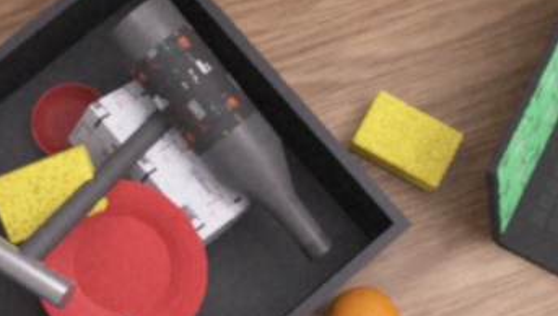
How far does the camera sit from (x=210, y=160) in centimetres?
107.5

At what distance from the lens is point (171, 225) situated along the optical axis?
1.07 m

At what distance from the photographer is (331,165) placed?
1.12m

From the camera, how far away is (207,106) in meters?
1.06

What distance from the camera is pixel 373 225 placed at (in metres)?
1.15

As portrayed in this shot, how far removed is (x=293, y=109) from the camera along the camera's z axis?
109.8 cm

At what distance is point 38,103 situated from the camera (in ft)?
3.83
